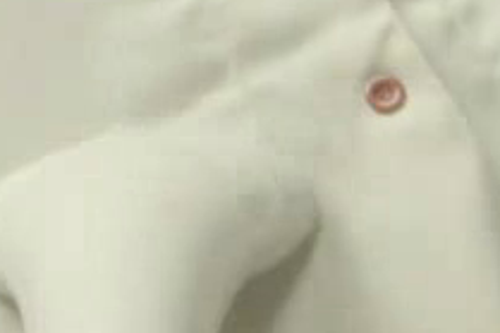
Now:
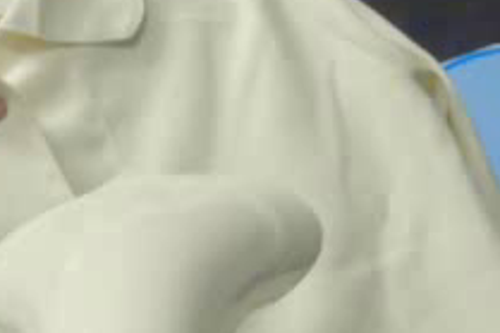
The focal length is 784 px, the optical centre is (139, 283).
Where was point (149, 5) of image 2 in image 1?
out of view
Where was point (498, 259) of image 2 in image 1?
out of view
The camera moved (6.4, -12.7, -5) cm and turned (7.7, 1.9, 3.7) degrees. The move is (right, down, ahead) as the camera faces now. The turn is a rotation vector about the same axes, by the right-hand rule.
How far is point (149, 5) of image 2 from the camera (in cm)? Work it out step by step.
In image 1: out of view, so can't triangulate
Estimated depth ≈ 40.0 cm
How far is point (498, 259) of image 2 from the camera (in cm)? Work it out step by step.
In image 1: out of view, so can't triangulate
Estimated depth ≈ 33.9 cm
